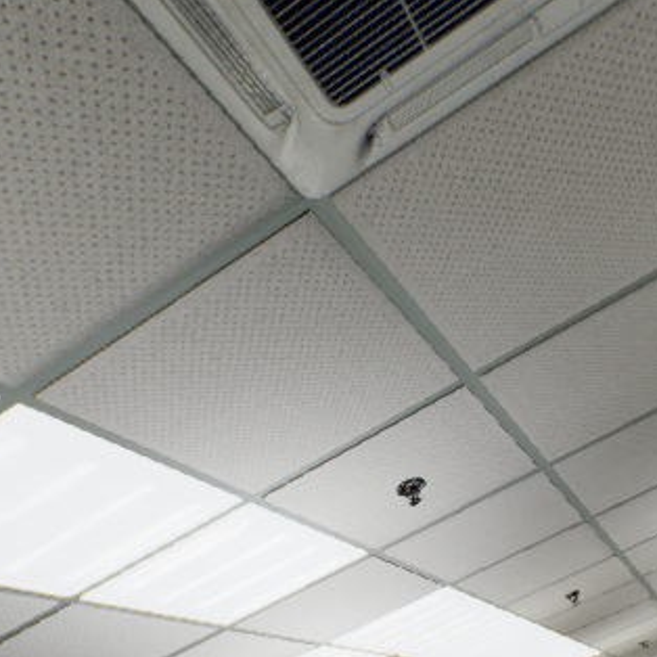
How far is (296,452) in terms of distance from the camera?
2508 millimetres

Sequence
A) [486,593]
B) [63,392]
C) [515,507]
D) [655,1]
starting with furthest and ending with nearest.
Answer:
1. [486,593]
2. [515,507]
3. [63,392]
4. [655,1]

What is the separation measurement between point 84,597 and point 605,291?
2513mm

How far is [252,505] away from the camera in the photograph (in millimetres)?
2719

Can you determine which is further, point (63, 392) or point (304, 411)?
point (304, 411)

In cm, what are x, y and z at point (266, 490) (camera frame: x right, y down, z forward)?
(-24, 66, 269)

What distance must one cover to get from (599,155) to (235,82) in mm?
952

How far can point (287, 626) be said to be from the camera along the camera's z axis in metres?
3.89

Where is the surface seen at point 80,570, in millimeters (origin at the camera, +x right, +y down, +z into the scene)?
(-998, 1002, 2788)

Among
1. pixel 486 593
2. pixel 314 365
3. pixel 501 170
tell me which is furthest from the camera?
pixel 486 593

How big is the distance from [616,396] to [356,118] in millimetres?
1841

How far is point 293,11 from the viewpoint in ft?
4.45

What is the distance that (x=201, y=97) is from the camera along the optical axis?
59.0 inches

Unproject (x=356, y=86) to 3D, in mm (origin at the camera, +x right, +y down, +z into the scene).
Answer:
(72, -469, 1476)

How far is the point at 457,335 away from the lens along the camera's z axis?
2210mm

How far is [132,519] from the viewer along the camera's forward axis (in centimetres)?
260

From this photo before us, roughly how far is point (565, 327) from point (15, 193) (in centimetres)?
167

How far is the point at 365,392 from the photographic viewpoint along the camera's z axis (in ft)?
7.63

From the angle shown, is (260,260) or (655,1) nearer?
(655,1)

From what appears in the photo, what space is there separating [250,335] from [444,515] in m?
1.76

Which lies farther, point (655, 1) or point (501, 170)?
point (501, 170)

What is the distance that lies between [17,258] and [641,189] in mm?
1611

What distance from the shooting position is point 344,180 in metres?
1.66
